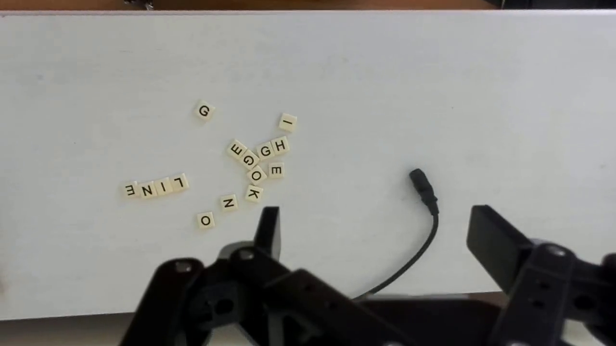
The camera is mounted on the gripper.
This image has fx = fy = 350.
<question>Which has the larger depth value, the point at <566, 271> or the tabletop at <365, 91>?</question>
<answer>The tabletop at <365, 91>.</answer>
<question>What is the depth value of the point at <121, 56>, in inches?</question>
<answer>15.6 inches.</answer>
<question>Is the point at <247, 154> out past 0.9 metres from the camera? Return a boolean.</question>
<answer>False</answer>
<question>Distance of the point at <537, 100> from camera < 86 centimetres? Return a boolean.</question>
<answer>True</answer>
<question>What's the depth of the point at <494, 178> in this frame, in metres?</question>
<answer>0.450 metres.</answer>
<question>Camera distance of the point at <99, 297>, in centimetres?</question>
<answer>44.5 centimetres.</answer>
